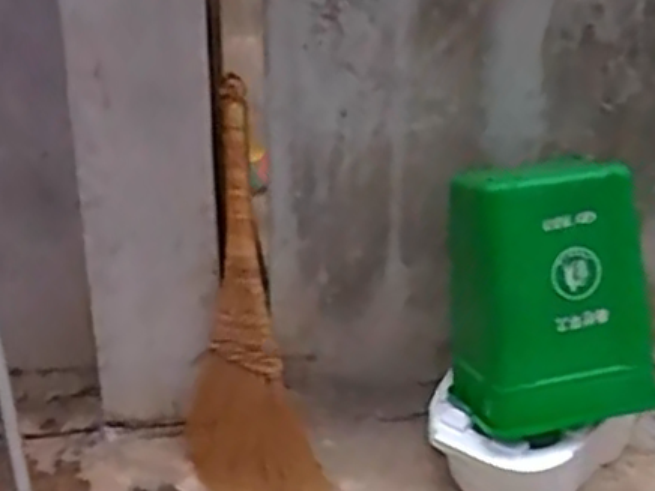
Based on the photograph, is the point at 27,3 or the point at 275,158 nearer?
the point at 27,3

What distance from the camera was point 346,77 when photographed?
1.777 meters

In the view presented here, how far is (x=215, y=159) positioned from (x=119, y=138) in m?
0.182

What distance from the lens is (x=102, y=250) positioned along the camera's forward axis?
5.883ft

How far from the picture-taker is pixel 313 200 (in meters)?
1.864

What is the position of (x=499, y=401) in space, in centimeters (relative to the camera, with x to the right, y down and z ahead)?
(32.6, 29.6, 179.4)

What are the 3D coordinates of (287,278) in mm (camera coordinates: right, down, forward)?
(-80, 66, 1919)

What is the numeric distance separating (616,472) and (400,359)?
0.520 m

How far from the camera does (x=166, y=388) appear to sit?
1924 mm

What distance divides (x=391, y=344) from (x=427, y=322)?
145 mm

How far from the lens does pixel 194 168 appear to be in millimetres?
1764

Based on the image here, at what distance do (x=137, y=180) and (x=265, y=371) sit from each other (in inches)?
17.81

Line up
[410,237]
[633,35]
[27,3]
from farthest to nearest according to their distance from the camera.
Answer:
[410,237] → [633,35] → [27,3]

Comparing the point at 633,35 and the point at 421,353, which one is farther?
the point at 421,353

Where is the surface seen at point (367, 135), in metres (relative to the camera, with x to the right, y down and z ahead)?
(0.077, -0.212, 1.851)

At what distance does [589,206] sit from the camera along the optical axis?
1.610m

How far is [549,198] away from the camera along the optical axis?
1637 millimetres

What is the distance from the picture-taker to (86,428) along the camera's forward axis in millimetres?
2003

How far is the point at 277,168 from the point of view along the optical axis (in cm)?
183.4

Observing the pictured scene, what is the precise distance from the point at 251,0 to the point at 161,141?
11.66 inches

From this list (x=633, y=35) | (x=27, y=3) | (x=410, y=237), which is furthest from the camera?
(x=410, y=237)

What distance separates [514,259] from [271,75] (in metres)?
0.556

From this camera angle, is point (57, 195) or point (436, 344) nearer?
point (57, 195)
